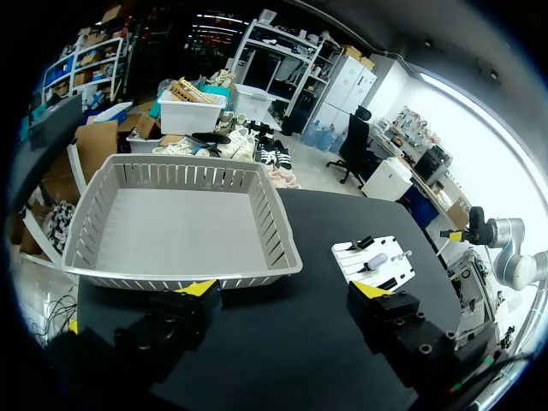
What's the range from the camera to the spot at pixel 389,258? Approx. 0.445m
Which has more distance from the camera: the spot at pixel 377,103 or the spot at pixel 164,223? The spot at pixel 377,103
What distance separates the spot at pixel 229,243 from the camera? Approx. 0.304m
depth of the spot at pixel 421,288 Approx. 0.427m
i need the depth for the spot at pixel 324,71 Approx. 2.437m
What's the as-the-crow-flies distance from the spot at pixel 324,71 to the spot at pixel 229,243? Approx. 3.484m
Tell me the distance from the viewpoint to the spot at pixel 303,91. Approx. 2.623m
